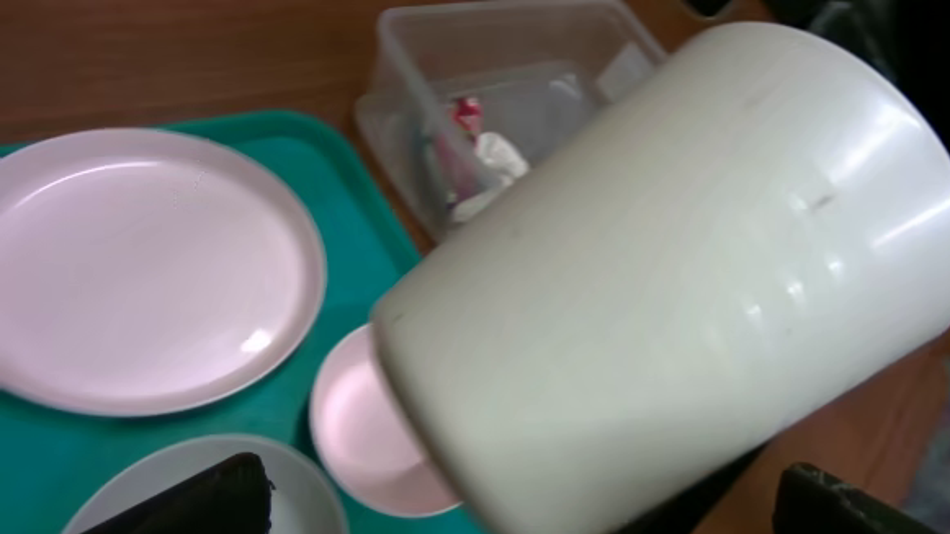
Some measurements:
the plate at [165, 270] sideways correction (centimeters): left by 21.8
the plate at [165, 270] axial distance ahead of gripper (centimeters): 22.3
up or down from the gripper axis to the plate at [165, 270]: down
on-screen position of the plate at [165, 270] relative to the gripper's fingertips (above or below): above
